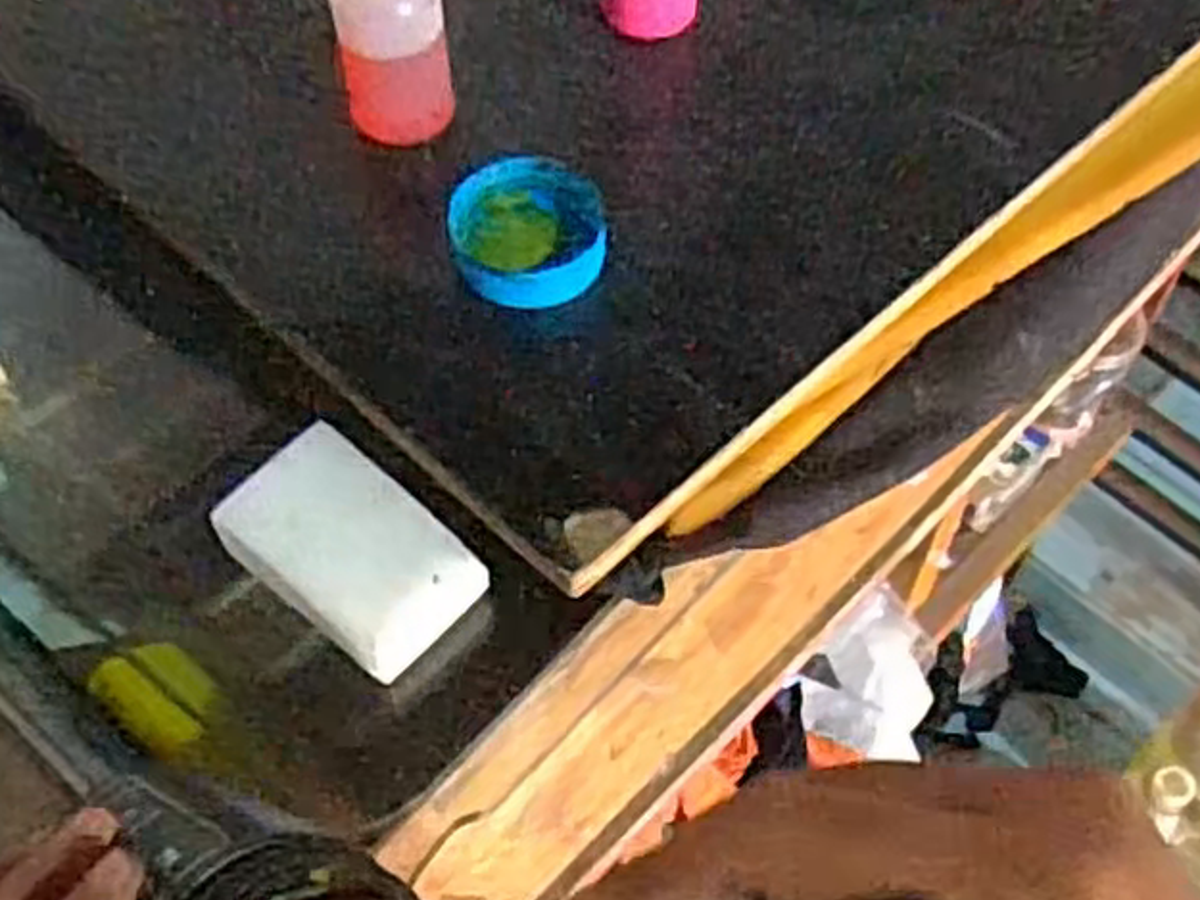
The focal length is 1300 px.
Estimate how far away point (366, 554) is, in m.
0.476
